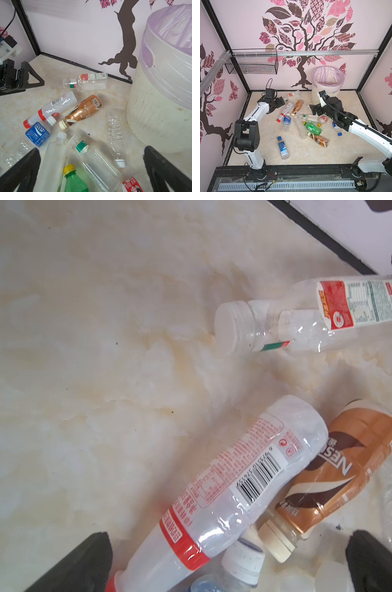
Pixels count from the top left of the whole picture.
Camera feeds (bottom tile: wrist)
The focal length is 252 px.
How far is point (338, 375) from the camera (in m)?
0.299
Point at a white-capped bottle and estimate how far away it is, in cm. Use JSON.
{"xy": [331, 315], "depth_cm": 21.6}
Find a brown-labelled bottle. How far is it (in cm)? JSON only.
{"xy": [338, 470], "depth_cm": 22.4}
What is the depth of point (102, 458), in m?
0.194
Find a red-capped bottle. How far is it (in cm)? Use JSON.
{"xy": [225, 502], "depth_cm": 17.8}
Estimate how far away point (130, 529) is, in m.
0.199
